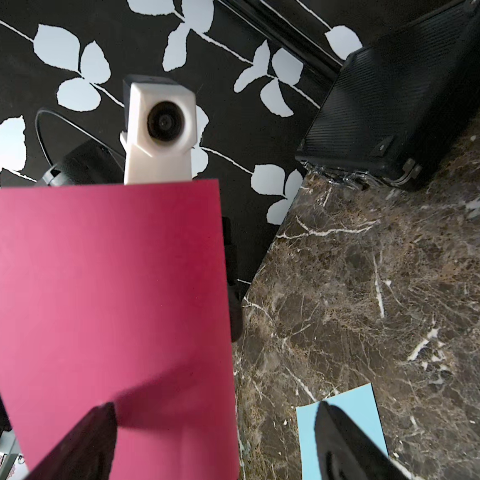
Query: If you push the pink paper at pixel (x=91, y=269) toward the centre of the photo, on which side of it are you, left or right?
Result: left
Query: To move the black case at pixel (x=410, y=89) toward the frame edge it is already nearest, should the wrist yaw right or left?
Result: left
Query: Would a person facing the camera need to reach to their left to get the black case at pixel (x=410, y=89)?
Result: yes
